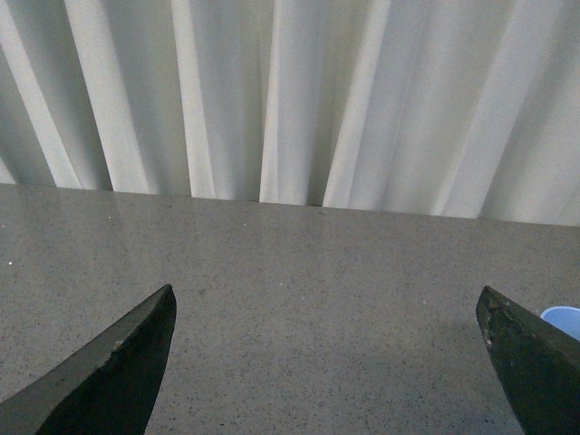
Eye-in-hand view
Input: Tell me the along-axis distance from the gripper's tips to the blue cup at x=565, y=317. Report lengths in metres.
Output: 0.160 m
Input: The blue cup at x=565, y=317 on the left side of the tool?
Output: no
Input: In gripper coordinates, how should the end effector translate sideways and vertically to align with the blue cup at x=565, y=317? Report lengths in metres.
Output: right 0.241 m, down 0.167 m
